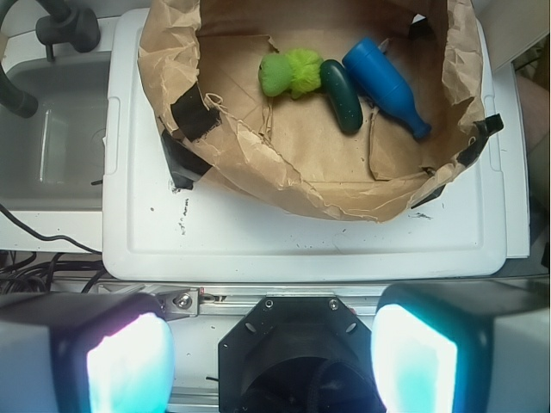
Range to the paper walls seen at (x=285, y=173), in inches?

6.4in

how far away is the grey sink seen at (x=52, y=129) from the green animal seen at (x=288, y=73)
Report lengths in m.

0.327m

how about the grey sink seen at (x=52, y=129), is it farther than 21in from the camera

nope

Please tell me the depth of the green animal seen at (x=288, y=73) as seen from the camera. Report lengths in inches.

10.1in

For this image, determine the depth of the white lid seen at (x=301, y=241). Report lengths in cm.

28.0cm

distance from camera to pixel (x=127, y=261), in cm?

28.4cm

